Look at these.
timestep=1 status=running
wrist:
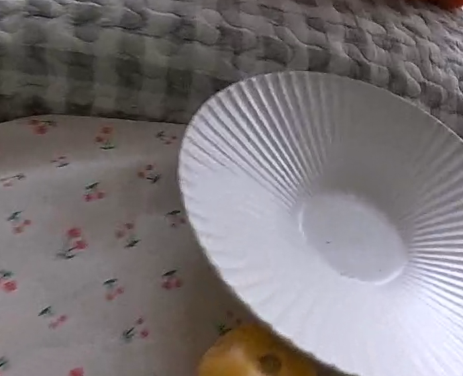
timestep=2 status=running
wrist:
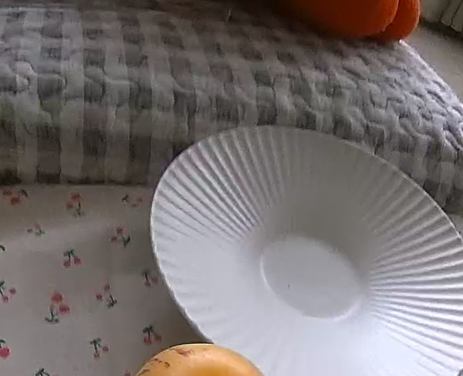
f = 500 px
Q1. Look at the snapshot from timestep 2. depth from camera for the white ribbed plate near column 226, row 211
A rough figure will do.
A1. 308 millimetres or so.

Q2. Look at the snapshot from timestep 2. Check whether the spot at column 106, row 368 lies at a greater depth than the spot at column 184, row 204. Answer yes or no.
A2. No

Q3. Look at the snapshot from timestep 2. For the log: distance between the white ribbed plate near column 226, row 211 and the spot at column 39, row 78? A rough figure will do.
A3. Approximately 152 millimetres.

